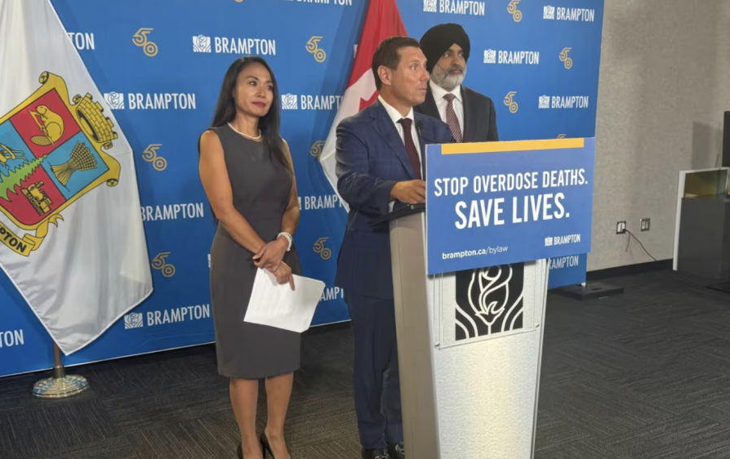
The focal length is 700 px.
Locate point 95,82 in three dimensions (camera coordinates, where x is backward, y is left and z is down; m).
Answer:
(-3.53, 1.36, -0.74)

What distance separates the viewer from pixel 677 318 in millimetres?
4613

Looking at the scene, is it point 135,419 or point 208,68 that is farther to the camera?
point 208,68

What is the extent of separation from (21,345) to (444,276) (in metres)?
2.77

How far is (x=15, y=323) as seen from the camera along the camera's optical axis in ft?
11.5

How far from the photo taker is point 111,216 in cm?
350

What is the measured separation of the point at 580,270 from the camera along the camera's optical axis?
209 inches

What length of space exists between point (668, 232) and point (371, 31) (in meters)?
3.55

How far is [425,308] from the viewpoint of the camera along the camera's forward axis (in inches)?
64.0

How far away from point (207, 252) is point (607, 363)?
2.27 m

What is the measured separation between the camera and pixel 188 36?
12.2 ft

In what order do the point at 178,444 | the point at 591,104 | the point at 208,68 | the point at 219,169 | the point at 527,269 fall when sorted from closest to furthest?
the point at 527,269, the point at 219,169, the point at 178,444, the point at 208,68, the point at 591,104

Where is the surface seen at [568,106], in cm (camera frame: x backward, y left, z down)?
(-504, -146, -88)

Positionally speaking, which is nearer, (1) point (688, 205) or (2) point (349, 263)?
(2) point (349, 263)

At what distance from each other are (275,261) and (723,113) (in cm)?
492

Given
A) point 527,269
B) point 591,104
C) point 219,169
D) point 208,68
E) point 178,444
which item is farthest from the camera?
point 591,104

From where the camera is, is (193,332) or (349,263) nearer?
(349,263)

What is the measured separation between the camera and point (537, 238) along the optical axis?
167 centimetres

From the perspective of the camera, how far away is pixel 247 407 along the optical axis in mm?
2434

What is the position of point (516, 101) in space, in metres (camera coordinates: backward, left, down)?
(-4.82, -1.04, -0.88)

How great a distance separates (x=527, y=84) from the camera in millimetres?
4834

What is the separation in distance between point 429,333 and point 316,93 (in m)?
2.74

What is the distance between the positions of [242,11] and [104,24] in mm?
739
